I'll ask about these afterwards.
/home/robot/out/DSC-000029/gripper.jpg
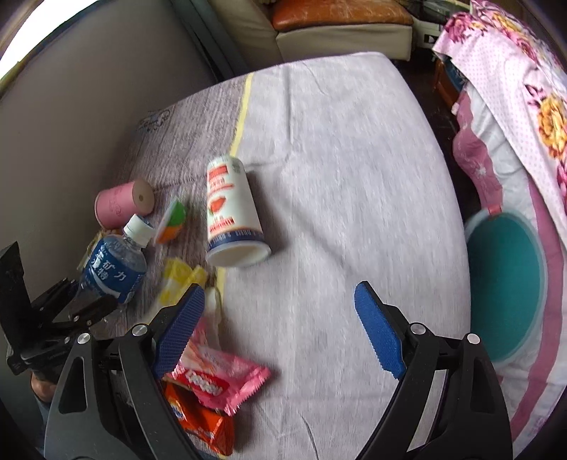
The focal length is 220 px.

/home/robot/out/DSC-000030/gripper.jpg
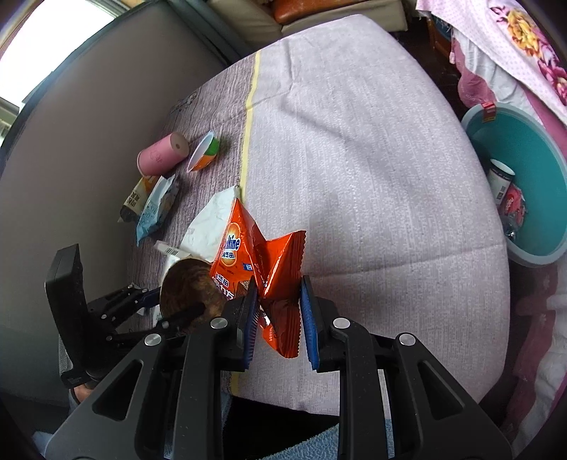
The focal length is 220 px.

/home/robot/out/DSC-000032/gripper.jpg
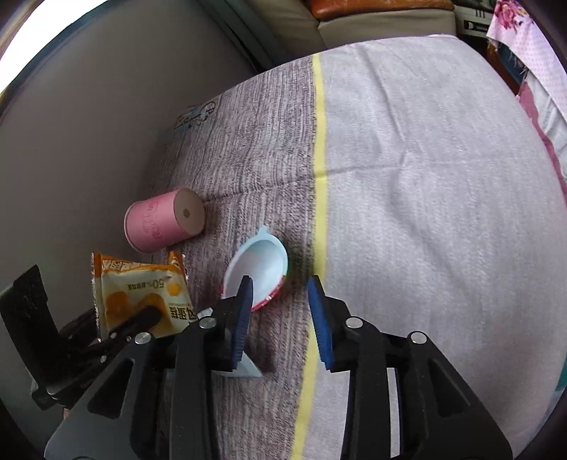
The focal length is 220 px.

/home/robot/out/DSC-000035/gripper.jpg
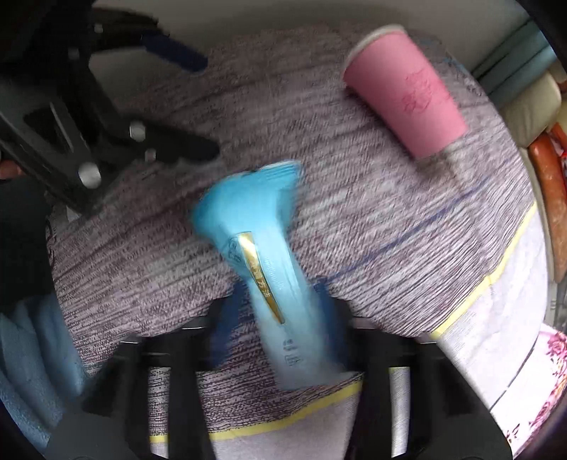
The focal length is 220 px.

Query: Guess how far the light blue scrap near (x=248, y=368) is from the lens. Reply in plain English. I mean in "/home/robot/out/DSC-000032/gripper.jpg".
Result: Along the camera's viewing axis, the light blue scrap near (x=248, y=368) is 154 millimetres out.
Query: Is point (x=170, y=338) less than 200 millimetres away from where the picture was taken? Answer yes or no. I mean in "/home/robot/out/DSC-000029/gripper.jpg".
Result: Yes
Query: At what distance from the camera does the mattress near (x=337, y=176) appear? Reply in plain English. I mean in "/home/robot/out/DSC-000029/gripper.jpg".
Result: The camera is separated from the mattress near (x=337, y=176) by 218 millimetres.
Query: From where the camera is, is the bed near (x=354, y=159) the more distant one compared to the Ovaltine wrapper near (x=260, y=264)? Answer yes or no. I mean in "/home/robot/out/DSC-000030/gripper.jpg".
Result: Yes
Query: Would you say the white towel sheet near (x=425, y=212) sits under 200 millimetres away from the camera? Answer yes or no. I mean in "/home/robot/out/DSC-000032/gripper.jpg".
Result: Yes
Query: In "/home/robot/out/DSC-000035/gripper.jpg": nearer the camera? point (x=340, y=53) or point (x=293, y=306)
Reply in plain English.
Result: Comparing how far point (x=340, y=53) and point (x=293, y=306) are from the camera, the nearer is point (x=293, y=306).
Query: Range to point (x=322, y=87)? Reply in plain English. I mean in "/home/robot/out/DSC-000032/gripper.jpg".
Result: From where the picture was taken, point (x=322, y=87) is about 217 millimetres away.
